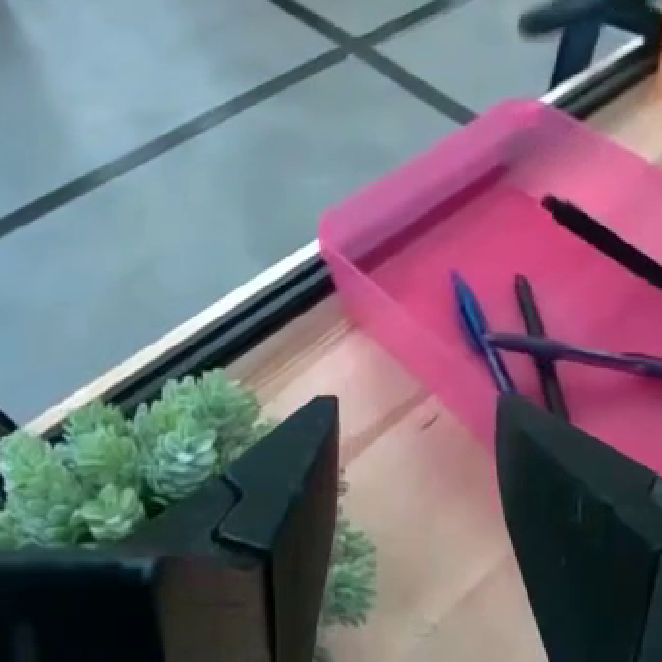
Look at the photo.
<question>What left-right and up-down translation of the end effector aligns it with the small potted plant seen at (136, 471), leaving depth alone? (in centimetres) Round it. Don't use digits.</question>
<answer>Left: nine centimetres, then down: six centimetres.</answer>
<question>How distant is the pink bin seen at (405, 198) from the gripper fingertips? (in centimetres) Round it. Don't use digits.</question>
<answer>Thirty-two centimetres.</answer>
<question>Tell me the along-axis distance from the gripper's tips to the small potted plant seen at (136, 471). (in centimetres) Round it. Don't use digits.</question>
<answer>Eight centimetres.</answer>
